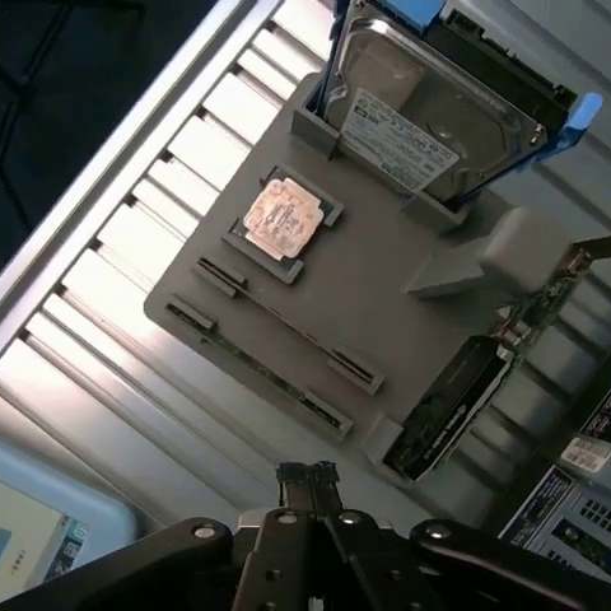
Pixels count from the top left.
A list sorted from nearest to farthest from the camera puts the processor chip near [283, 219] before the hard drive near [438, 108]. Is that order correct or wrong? Wrong
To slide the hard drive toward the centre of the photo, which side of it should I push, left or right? Right
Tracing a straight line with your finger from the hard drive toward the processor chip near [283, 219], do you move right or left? Left
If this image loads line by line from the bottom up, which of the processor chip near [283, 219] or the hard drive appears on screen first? The processor chip
